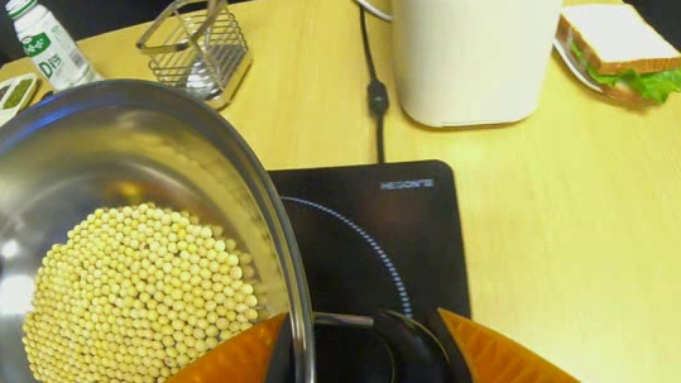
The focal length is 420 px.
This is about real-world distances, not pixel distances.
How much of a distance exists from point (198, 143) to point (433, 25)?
0.561 feet

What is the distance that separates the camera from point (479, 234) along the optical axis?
0.930ft

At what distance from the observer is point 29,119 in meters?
0.18

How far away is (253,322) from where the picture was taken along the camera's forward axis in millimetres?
174

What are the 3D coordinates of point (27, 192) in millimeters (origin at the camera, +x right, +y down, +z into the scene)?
(-196, 9, 200)

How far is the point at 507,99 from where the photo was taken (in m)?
0.29

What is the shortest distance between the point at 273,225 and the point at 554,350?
21.7cm

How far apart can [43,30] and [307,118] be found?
13.56 inches

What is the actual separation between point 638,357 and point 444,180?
0.673 feet

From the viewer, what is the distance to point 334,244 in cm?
25.3

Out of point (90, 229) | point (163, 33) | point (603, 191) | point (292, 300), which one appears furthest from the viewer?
point (163, 33)

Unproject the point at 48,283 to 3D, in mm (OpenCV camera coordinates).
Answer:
(-184, 73, 204)

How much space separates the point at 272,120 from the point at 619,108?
34.2 cm

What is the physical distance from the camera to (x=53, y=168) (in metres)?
0.20

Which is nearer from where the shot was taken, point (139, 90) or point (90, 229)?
point (139, 90)

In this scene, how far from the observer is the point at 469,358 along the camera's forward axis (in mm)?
104

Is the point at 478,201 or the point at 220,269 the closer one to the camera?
the point at 220,269

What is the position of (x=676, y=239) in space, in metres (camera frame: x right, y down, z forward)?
(0.260, 0.054, 0.238)

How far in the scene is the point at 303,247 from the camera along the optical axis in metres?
0.26

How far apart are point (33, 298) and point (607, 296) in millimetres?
384

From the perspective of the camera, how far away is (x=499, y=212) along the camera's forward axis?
0.948 ft

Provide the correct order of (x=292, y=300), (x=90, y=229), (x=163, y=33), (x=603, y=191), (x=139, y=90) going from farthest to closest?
(x=163, y=33)
(x=603, y=191)
(x=90, y=229)
(x=139, y=90)
(x=292, y=300)

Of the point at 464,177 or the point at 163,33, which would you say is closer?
the point at 464,177
